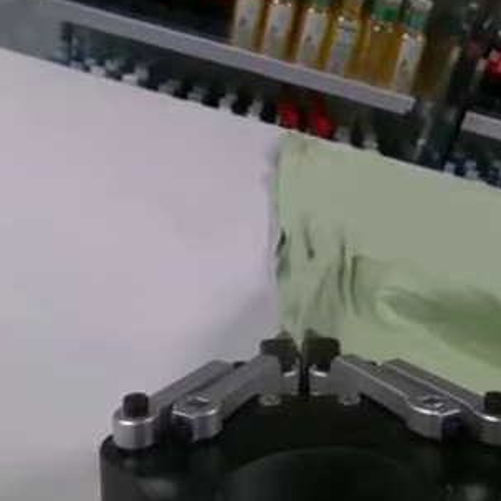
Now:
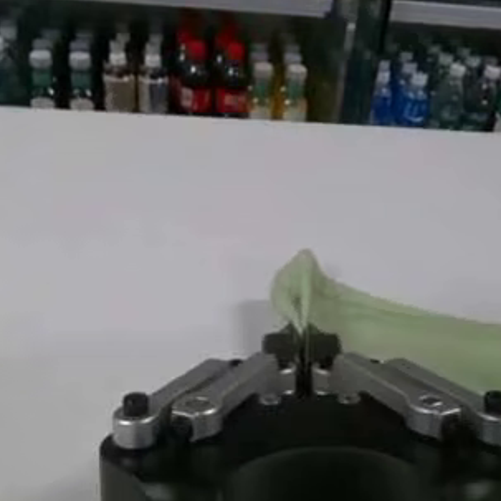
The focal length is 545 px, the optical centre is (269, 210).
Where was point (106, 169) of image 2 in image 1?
[251, 149]
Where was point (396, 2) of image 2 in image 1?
[469, 114]
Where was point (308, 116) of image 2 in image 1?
hidden
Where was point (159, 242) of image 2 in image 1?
[285, 194]
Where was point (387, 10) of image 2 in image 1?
[460, 119]
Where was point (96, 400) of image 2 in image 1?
[246, 255]
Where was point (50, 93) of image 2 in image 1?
hidden
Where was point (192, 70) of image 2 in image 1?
hidden
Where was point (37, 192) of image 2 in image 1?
[207, 150]
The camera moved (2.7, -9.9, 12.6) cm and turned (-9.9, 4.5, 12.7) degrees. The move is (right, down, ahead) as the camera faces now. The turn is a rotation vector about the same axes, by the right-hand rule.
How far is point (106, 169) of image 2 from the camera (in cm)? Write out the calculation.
Same point in image 1: (251, 149)
Lens distortion: small
Without the rotation = (251, 149) rotated by (9.9, -4.5, -12.7) degrees = (183, 61)
Parallax in y = 61 - 169 = -108 px
Pixels from centre = 61 - 210 = -149 px
Depth = (focal length * move down - pixels from centre * move ahead) / parallax = (545 * (-9.9) - (-149) * 12.6) / (-108) = (-5395.5 - (-1877.4)) / (-108) = -3518.1 / (-108) = 32.6 cm
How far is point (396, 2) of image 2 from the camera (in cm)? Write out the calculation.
Same point in image 1: (469, 114)
Lens distortion: small
Without the rotation = (469, 114) rotated by (9.9, -4.5, -12.7) degrees = (394, -22)
Parallax in y = -22 - 2 = -24 px
Pixels from centre = -22 - 210 = -232 px
Depth = (focal length * move down - pixels from centre * move ahead) / parallax = (545 * (-9.9) - (-232) * 12.6) / (-24) = (-5395.5 - (-2923.2)) / (-24) = -2472.3 / (-24) = 103.0 cm
